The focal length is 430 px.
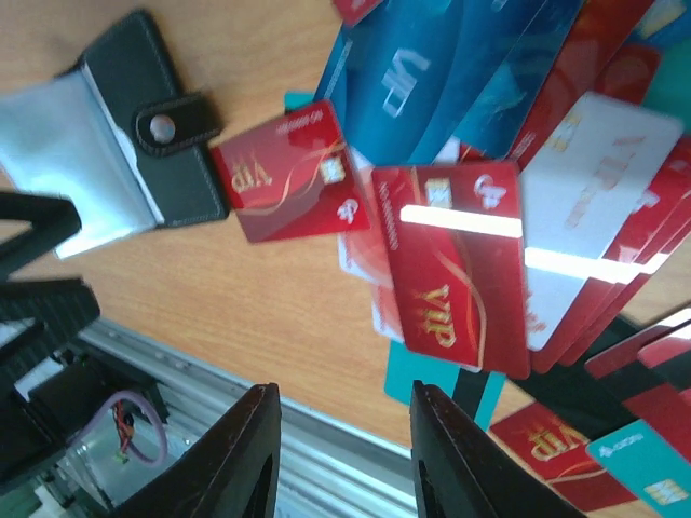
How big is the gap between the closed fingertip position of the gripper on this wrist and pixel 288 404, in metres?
0.22

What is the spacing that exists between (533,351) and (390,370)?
7.9cm

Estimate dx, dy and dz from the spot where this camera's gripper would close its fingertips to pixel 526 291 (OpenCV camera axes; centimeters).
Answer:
(6.3, -2.1, 5.0)

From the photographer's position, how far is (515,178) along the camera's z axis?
13.0cm

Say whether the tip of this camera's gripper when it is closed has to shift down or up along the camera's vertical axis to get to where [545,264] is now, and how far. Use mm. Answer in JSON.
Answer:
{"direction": "up", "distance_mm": 31}

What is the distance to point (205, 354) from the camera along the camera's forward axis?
1.049 ft

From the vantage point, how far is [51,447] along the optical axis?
39.0 cm

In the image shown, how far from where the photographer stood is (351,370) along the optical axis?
0.762 ft

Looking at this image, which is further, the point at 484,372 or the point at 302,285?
the point at 302,285

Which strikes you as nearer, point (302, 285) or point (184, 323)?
point (302, 285)

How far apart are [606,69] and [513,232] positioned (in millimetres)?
52

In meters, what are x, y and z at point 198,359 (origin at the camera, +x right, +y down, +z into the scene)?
(-0.121, 0.088, 0.356)

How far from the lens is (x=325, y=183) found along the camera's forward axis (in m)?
0.18

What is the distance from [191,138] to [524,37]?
13.8 centimetres

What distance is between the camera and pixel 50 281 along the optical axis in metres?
0.13

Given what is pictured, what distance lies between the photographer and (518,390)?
0.574 ft

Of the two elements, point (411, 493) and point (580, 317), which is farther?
point (411, 493)

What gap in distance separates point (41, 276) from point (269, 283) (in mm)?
370

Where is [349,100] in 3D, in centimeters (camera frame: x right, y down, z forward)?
(0.3, -5.6, 15.4)

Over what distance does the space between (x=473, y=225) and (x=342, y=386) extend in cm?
13.8

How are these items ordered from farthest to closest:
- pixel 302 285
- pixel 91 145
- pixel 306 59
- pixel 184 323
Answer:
pixel 184 323
pixel 91 145
pixel 302 285
pixel 306 59

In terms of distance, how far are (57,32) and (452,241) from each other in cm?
25.2

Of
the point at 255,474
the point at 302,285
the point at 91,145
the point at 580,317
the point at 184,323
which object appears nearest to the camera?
the point at 255,474

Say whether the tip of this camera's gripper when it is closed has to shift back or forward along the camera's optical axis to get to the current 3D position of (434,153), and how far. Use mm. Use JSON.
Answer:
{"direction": "forward", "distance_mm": 47}

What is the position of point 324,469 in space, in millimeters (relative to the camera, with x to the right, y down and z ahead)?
(-13, 151, 298)

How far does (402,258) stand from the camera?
0.17 meters

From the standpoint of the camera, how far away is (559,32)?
0.11m
